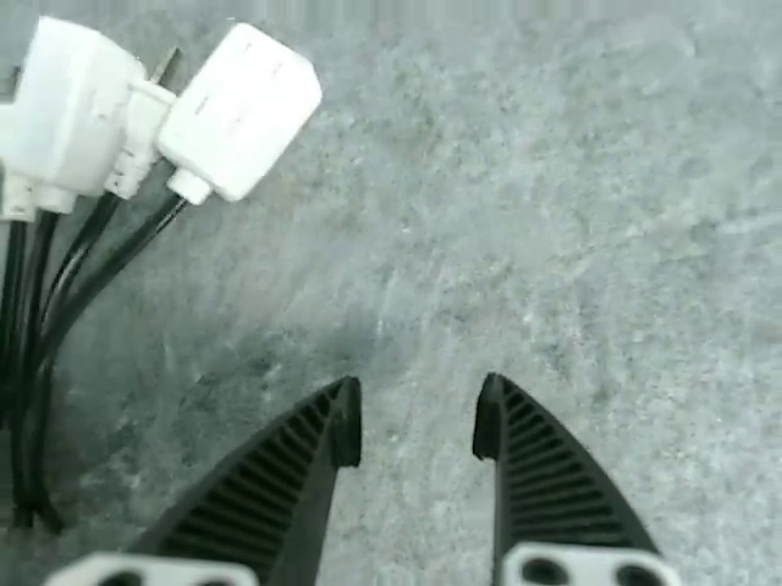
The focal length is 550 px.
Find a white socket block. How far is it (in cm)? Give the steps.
Pixel: (240, 110)
Edges: (193, 174), (288, 48)
Apparent size = √((288 − 193)² + (174 − 48)²) = 158 px
Physical size ≈ 4.8 cm
Distance from the camera = focal length × physical size / apparent size = 550 × 4.8 / 158 = 16.7 cm
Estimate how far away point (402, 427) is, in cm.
17.1
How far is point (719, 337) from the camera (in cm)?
16.6
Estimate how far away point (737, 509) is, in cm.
16.1
